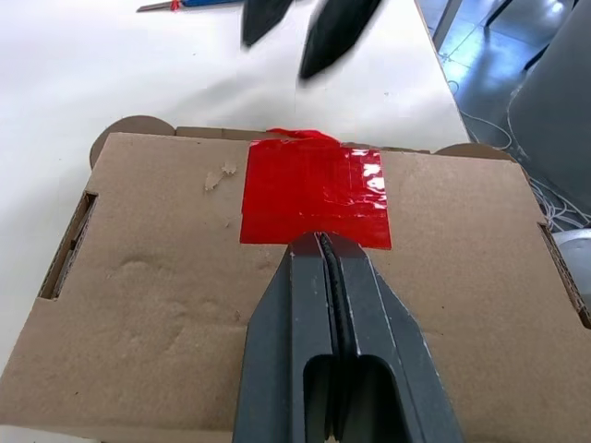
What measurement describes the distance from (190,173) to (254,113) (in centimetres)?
13.4

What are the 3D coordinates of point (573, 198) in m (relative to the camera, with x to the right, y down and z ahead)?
(0.740, -0.064, 0.947)

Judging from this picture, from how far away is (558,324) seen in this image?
98 mm

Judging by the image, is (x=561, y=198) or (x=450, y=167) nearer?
(x=450, y=167)

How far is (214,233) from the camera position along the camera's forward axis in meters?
0.107

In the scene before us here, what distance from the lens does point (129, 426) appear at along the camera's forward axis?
0.077m

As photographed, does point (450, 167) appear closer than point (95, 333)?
No

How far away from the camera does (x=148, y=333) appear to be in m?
0.089

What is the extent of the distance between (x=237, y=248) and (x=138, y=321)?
0.032 meters

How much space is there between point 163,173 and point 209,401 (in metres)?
0.071

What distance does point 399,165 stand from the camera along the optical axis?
0.413 ft

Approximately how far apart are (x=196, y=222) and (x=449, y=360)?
7.8 cm

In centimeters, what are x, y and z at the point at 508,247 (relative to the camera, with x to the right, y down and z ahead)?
(6.6, 0.8, 11.1)

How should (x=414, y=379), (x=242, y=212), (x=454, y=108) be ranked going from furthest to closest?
(x=454, y=108)
(x=242, y=212)
(x=414, y=379)

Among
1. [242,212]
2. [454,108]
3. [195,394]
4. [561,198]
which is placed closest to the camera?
[195,394]

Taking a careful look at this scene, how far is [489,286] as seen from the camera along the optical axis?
103mm

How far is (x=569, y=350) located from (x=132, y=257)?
12.0 cm

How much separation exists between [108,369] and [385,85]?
0.832 ft

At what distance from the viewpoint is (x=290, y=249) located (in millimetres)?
83

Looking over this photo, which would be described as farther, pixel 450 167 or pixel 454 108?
pixel 454 108

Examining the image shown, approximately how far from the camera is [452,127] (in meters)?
0.244

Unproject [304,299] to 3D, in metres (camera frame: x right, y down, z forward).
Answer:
(0.002, 0.014, 0.065)

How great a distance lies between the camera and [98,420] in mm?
77
